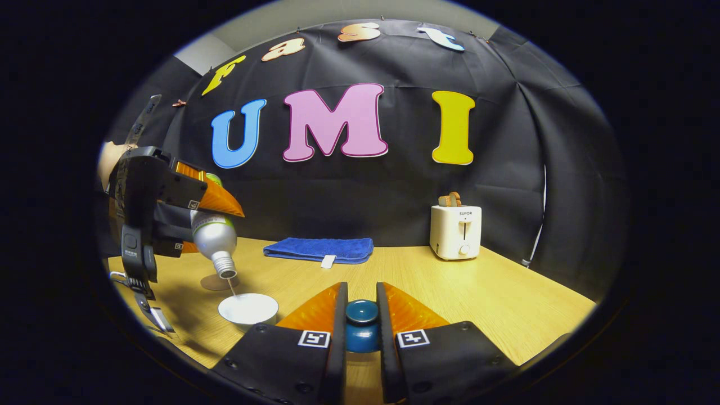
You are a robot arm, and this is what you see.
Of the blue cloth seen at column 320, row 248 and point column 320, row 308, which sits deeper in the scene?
I'd go with the blue cloth seen at column 320, row 248.
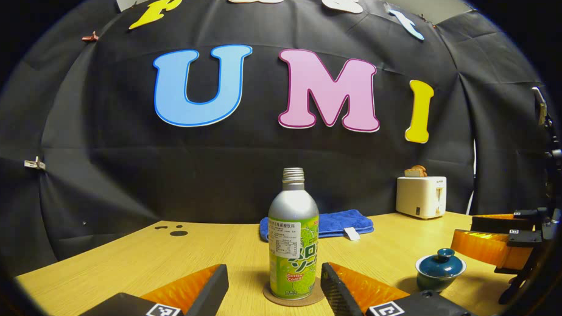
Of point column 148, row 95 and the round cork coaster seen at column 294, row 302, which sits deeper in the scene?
I'd go with point column 148, row 95.
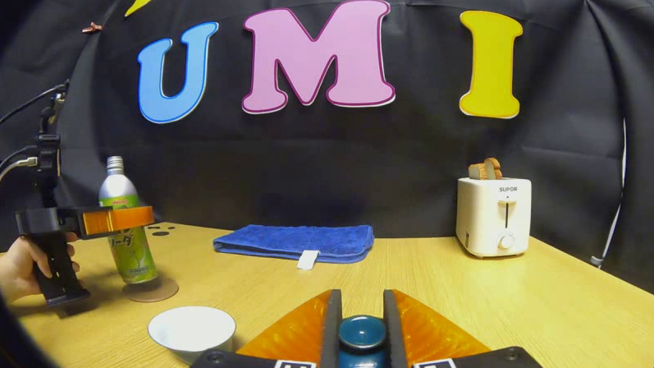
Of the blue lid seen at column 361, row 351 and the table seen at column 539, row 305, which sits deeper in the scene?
I'd go with the table.
